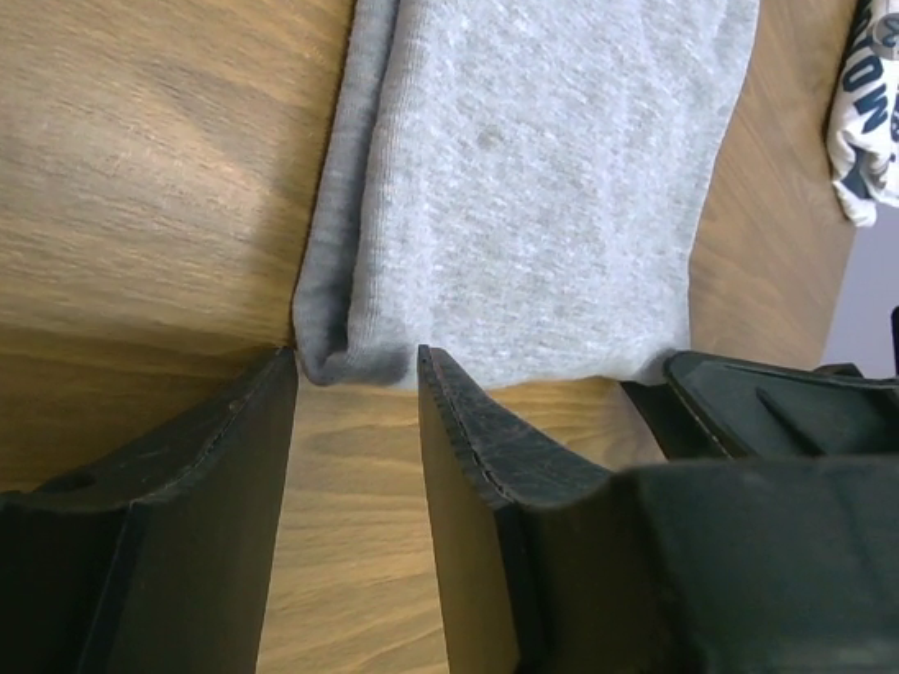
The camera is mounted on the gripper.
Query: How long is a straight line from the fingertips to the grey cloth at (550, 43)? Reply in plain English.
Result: About 115 millimetres straight-line.
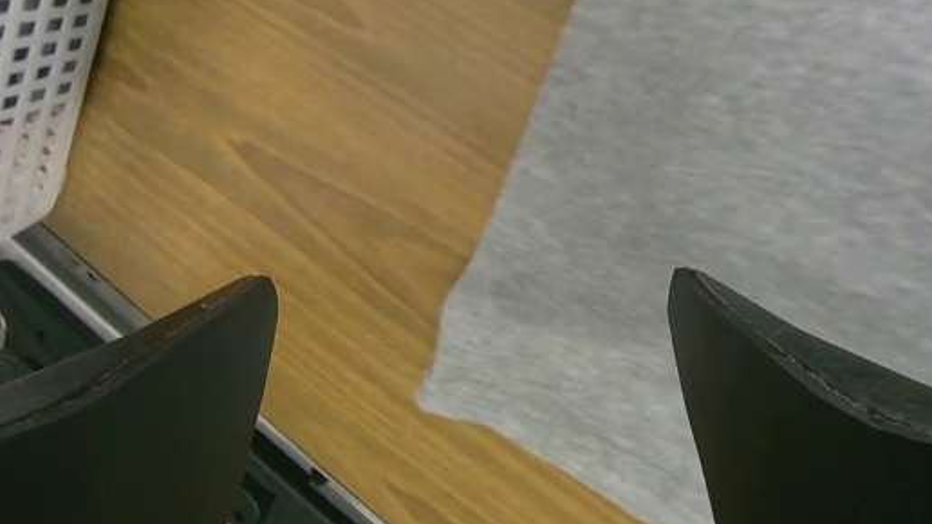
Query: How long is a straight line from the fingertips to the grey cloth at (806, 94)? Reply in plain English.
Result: About 120 millimetres straight-line.
